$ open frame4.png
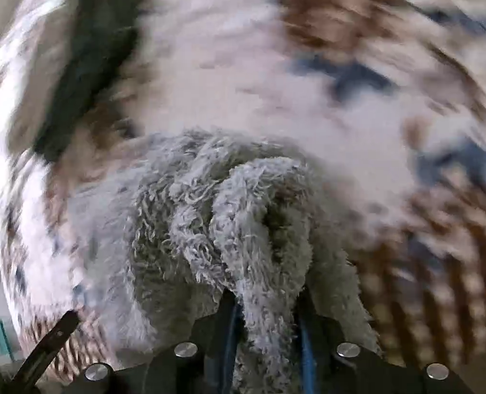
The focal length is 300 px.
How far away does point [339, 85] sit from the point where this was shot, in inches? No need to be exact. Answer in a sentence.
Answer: Seen from the camera, point [339, 85] lies at a depth of 10 inches.
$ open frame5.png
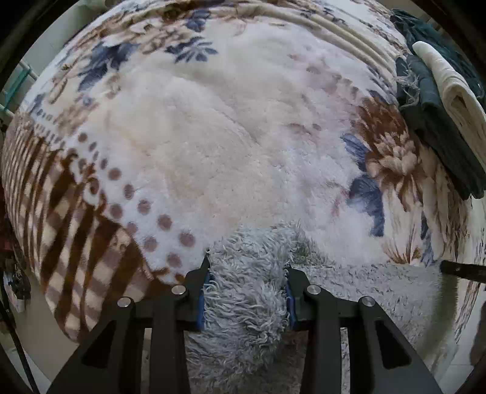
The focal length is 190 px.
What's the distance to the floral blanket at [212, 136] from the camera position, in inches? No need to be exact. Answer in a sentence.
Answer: The photo places the floral blanket at [212, 136] at a depth of 6 inches.
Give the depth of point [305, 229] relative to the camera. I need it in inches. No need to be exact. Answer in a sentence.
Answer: In this image, the depth of point [305, 229] is roughly 5 inches.
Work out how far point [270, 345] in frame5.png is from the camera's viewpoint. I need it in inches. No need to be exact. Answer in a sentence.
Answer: The scene depth at point [270, 345] in frame5.png is 3 inches.
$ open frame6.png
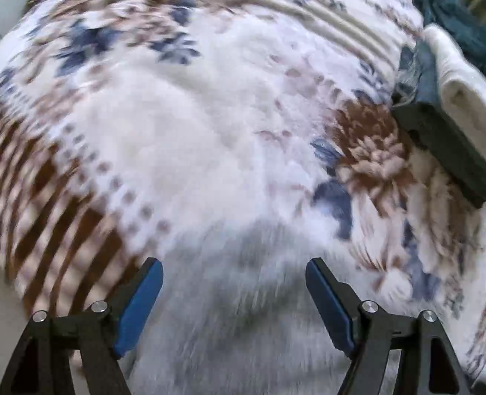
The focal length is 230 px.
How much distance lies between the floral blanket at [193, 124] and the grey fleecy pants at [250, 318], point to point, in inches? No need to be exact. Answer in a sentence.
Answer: The actual distance between the floral blanket at [193, 124] and the grey fleecy pants at [250, 318] is close to 8 inches.
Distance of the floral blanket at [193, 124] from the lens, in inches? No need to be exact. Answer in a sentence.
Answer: From where the picture was taken, the floral blanket at [193, 124] is about 9 inches away.
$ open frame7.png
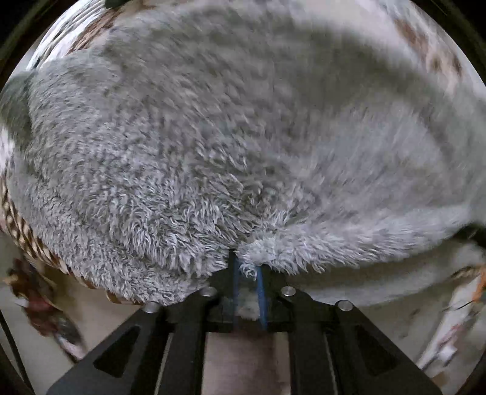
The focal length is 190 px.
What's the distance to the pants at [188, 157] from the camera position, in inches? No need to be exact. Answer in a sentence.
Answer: The pants at [188, 157] are at a depth of 4 inches.
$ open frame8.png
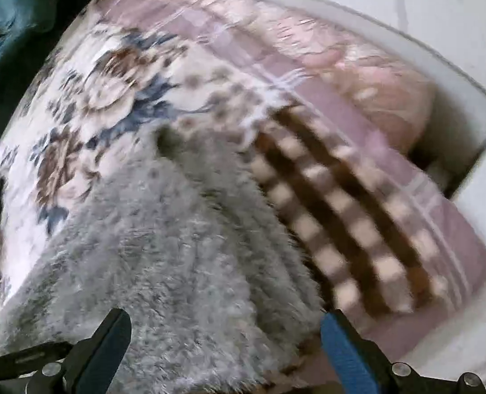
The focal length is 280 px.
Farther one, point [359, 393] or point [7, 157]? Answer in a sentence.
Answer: Of the pair point [359, 393] and point [7, 157], the one farther out is point [7, 157].
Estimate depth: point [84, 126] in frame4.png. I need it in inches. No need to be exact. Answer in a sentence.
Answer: Seen from the camera, point [84, 126] in frame4.png lies at a depth of 19 inches.
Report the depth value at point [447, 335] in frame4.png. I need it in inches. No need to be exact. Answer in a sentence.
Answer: Point [447, 335] in frame4.png has a depth from the camera of 8 inches.
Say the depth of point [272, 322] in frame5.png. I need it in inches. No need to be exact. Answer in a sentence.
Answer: Point [272, 322] in frame5.png lies at roughly 3 inches from the camera.
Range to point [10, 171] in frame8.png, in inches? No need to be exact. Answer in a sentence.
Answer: Point [10, 171] in frame8.png appears at a camera distance of 20 inches.
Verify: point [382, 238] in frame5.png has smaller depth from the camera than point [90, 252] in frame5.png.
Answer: no
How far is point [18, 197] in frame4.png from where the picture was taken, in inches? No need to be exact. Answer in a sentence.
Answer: The range from the camera to point [18, 197] in frame4.png is 27 inches.
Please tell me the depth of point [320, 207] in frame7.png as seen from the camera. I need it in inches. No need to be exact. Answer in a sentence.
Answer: The distance from the camera to point [320, 207] in frame7.png is 4 inches.
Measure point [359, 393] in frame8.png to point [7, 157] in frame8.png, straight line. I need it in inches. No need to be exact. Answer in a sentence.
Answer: The actual distance between point [359, 393] in frame8.png and point [7, 157] in frame8.png is close to 33 inches.
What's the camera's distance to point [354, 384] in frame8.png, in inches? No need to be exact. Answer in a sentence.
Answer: The depth of point [354, 384] in frame8.png is 3 inches.
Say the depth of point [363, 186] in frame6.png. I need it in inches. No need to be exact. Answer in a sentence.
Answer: Along the camera's viewing axis, point [363, 186] in frame6.png is 10 inches out.
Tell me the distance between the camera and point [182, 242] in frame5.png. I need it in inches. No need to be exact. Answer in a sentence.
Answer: In camera coordinates, point [182, 242] in frame5.png has a depth of 5 inches.
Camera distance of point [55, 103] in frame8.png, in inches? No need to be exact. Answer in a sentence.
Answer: The z-distance from the camera to point [55, 103] in frame8.png is 18 inches.
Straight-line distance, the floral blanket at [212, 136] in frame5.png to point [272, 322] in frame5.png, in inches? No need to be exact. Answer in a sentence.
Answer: From the floral blanket at [212, 136] in frame5.png to point [272, 322] in frame5.png it is 6 inches.
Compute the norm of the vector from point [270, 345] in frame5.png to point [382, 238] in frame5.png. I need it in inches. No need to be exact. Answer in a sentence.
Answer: distance from point [270, 345] in frame5.png to point [382, 238] in frame5.png is roughly 6 inches
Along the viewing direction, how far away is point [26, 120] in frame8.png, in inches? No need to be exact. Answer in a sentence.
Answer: Relative to the camera, point [26, 120] in frame8.png sits at a depth of 21 inches.
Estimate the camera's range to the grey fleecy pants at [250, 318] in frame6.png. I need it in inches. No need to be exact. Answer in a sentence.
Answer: The distance between the lens and the grey fleecy pants at [250, 318] in frame6.png is 8 inches.
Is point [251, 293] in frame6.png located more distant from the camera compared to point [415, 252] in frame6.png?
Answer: no
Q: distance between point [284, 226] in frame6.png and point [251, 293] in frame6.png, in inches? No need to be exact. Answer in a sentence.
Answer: From point [284, 226] in frame6.png to point [251, 293] in frame6.png it is 3 inches.
